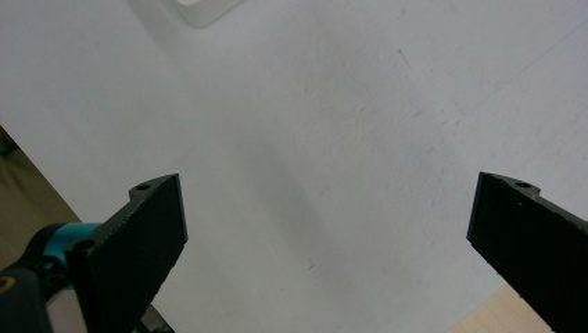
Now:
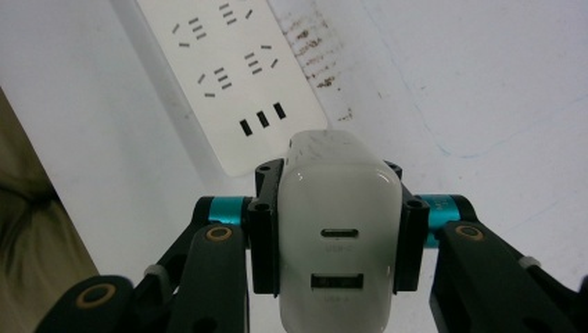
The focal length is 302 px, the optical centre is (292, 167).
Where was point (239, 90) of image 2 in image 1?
out of view
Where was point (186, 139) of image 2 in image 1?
out of view
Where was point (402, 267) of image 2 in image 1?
on the gripper
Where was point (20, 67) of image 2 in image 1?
out of view
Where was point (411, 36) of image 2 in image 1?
out of view
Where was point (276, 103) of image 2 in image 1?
out of view
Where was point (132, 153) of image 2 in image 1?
[56, 14]
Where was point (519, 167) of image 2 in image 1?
out of view
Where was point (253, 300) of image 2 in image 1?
[246, 177]
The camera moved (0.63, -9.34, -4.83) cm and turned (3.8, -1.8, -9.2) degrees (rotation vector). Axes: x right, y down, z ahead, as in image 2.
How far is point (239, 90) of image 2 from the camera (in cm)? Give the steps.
Match in image 1: out of view, so can't triangulate
Estimated depth ≈ 22.3 cm
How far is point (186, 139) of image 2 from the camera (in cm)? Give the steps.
Match in image 1: out of view, so can't triangulate
Estimated depth ≈ 24.8 cm
